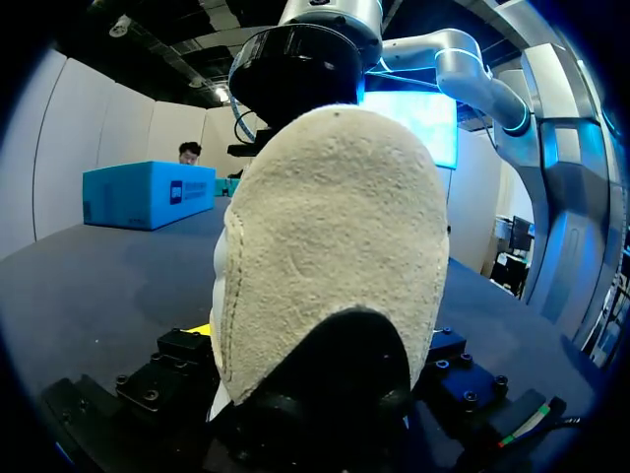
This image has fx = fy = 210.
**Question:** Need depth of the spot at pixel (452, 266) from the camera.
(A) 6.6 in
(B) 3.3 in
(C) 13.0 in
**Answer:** (C) 13.0 in

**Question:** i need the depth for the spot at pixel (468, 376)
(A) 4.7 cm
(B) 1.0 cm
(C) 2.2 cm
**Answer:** (A) 4.7 cm

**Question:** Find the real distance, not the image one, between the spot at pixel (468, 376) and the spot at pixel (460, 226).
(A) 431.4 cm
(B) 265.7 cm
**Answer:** (B) 265.7 cm

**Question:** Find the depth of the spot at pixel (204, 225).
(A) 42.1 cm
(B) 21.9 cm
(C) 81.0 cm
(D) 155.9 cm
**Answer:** (A) 42.1 cm

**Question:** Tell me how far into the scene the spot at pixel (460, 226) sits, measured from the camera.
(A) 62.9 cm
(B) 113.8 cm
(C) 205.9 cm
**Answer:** (C) 205.9 cm

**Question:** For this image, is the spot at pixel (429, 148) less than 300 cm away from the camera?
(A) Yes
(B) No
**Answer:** (A) Yes

